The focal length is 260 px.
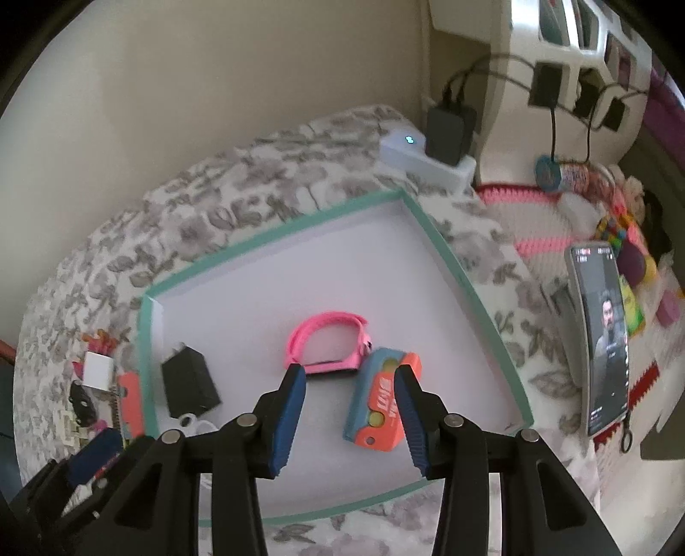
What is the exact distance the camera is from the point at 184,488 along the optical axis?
4.9 cm

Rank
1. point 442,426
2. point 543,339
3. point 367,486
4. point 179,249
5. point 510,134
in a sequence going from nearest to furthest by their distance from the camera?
1. point 442,426
2. point 367,486
3. point 543,339
4. point 510,134
5. point 179,249

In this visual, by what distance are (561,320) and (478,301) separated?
4.07 inches

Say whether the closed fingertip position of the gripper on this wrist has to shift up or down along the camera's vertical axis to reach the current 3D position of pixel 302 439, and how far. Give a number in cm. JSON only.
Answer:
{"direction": "down", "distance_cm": 6.3}

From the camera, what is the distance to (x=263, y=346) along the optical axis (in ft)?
0.673

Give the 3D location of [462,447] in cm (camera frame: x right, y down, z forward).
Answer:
(3.1, 3.9, 5.8)

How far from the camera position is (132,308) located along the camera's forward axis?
0.249 meters

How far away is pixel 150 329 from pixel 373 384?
0.220 metres

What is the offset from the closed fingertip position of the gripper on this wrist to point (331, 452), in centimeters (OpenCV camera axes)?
(-1.2, 7.0, 3.5)

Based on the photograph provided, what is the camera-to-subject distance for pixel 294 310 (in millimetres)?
216

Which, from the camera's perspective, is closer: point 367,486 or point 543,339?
point 367,486

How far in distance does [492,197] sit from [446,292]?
0.506 ft

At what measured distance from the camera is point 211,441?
0.071 m

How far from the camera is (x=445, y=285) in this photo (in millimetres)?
209

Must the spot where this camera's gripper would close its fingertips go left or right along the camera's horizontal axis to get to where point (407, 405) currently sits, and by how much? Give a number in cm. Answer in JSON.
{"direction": "right", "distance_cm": 2.1}

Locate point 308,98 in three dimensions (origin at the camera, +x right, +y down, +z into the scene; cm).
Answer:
(-6.8, -35.6, 35.8)

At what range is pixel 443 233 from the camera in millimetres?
234

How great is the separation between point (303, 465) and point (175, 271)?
0.248m

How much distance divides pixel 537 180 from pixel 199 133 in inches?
21.47

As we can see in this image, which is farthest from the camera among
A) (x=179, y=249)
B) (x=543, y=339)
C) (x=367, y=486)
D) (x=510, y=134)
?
(x=179, y=249)

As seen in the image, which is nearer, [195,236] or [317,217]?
[317,217]

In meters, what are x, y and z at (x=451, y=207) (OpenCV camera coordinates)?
(0.109, -0.099, 0.248)

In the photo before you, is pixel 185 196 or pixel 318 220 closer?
pixel 318 220

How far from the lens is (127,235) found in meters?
0.318

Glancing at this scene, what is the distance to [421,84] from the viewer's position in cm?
36.3

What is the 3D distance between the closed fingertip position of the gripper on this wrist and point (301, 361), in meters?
0.074

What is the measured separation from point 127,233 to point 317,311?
383mm
